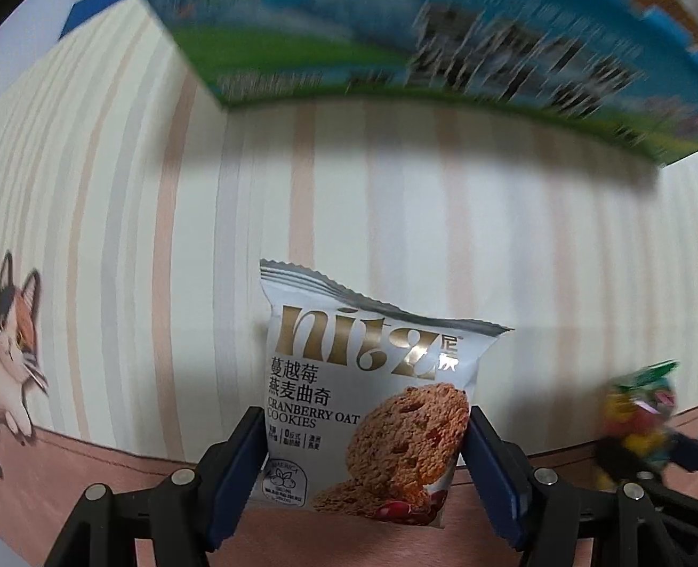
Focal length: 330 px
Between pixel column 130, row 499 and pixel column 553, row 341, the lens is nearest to pixel column 130, row 499.
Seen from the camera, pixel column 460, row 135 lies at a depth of 16.0 centimetres.
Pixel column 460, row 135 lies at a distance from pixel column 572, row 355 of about 13.4 centimetres.
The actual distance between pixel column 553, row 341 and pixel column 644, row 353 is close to 8.4 centimetres.
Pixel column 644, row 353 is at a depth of 14.2 centimetres.
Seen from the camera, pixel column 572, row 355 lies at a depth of 14.4 centimetres.
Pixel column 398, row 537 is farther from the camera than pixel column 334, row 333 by 3.8 centimetres.
